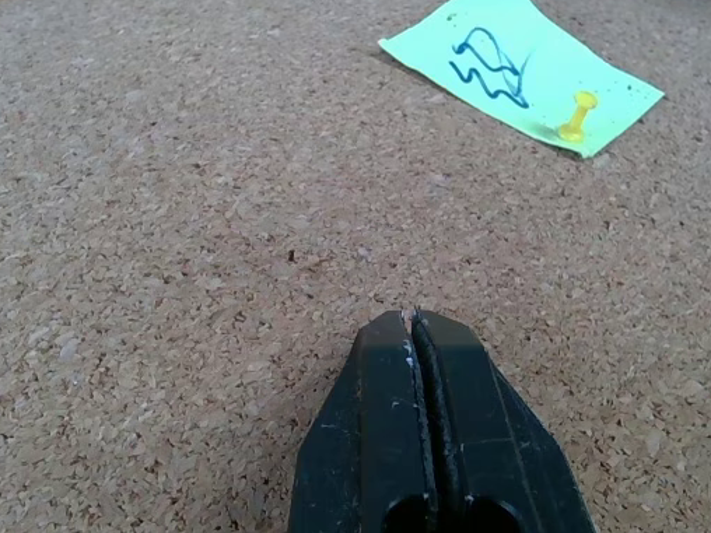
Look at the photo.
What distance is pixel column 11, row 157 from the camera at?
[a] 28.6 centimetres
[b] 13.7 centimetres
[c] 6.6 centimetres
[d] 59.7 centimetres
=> [b] 13.7 centimetres
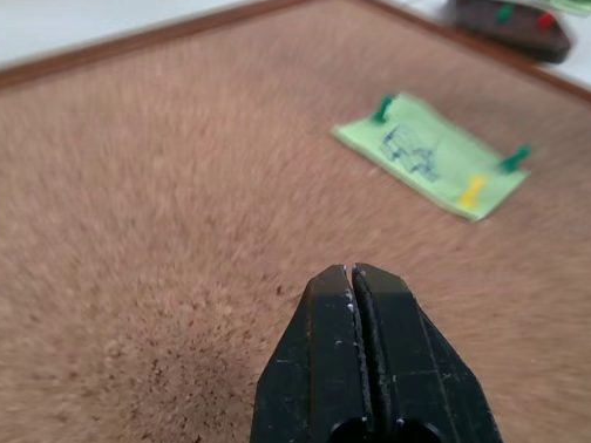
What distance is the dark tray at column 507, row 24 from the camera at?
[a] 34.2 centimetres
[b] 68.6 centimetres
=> [a] 34.2 centimetres
